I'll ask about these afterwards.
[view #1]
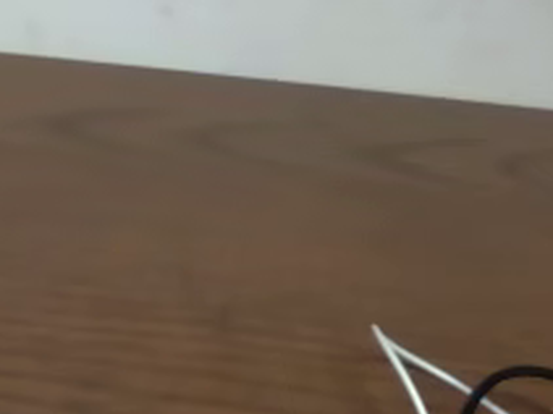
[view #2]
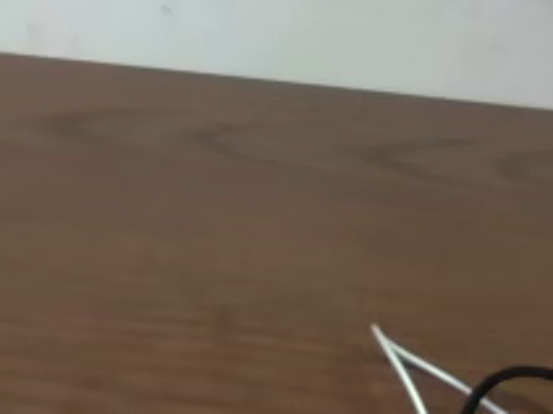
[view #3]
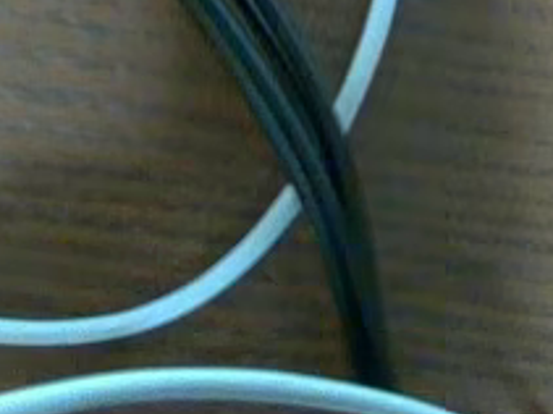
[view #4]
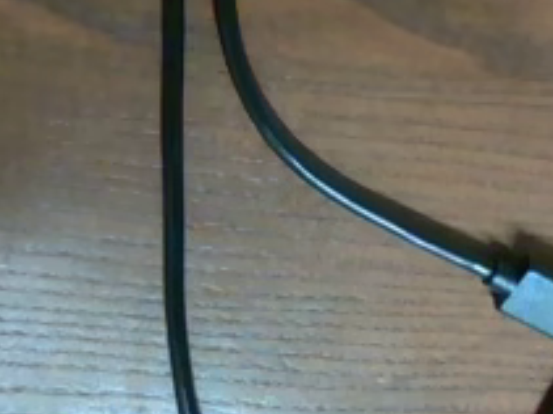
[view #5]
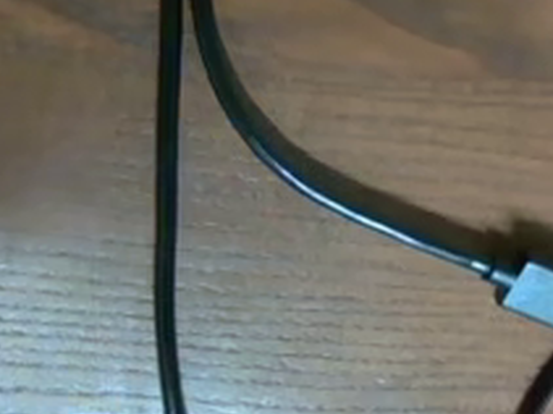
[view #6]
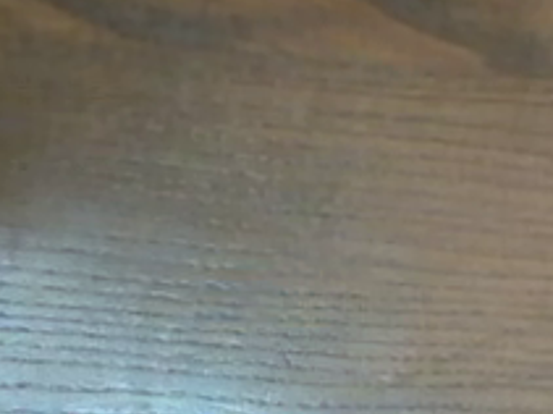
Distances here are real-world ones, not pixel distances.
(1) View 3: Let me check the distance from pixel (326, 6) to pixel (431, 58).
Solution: 1.5cm
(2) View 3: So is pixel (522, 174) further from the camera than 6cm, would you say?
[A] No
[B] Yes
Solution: B
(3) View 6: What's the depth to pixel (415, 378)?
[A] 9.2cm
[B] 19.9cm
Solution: B
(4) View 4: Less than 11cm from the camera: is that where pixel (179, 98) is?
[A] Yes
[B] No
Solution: B
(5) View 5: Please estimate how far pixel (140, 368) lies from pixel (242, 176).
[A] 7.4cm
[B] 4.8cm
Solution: B
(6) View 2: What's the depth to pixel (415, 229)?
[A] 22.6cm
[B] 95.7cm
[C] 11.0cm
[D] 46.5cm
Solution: D
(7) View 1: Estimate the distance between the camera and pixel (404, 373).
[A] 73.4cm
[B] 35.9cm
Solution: B
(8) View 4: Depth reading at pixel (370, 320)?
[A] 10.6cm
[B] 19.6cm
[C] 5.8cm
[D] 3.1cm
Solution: B
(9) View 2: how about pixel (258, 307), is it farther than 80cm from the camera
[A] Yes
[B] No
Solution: B
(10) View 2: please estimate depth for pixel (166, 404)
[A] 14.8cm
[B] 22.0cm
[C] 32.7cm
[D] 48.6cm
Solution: C
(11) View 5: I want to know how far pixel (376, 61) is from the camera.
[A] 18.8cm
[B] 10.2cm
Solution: A
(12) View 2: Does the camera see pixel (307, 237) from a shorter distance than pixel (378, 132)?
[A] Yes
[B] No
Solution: A
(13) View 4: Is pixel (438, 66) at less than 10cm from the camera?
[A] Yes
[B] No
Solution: B
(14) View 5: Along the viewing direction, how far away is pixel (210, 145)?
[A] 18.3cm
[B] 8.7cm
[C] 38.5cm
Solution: A
